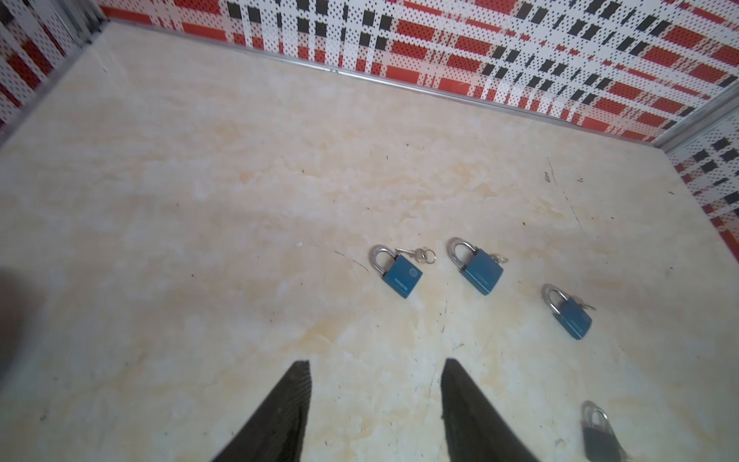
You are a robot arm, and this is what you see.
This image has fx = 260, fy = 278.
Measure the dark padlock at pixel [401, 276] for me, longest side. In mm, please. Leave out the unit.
64
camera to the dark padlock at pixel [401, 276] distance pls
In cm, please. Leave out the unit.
30.3
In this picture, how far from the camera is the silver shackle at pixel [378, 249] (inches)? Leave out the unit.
12.6
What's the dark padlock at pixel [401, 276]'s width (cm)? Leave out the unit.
3.6
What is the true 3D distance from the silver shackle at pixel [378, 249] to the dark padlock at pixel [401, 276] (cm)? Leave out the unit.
4.3
